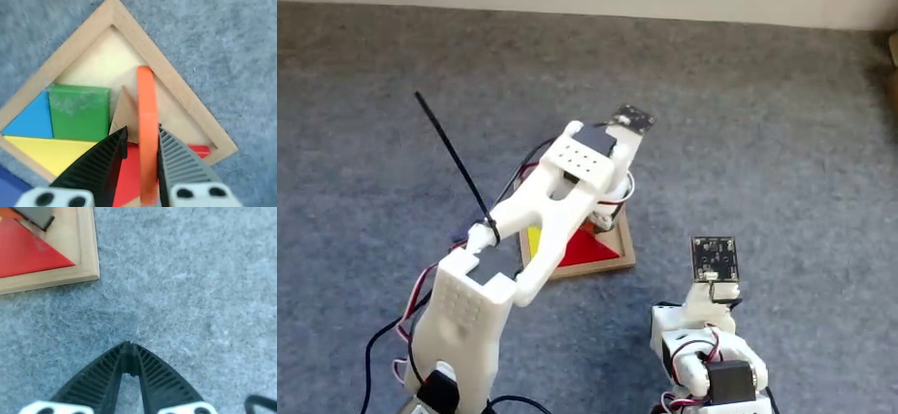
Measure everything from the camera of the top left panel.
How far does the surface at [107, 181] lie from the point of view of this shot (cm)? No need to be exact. 9
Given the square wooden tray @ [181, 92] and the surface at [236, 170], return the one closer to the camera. square wooden tray @ [181, 92]
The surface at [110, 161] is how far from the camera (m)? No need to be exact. 0.10
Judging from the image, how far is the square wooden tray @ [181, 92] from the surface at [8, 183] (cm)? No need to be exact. 14
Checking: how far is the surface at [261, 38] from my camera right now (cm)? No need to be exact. 11
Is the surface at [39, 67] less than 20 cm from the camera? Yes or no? yes
